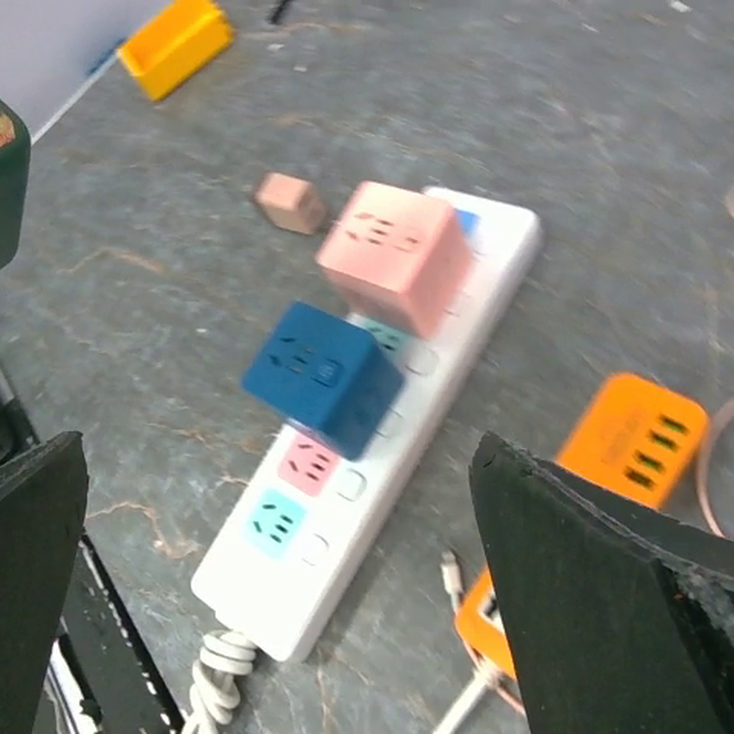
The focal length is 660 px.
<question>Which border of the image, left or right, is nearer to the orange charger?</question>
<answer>right</answer>
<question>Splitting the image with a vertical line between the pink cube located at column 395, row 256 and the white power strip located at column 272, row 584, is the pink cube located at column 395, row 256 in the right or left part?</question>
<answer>right</answer>
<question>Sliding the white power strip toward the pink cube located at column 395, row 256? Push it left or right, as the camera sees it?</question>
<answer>right</answer>
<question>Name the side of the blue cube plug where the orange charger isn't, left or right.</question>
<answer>left</answer>
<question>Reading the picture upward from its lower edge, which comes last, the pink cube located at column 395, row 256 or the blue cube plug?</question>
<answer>the pink cube</answer>
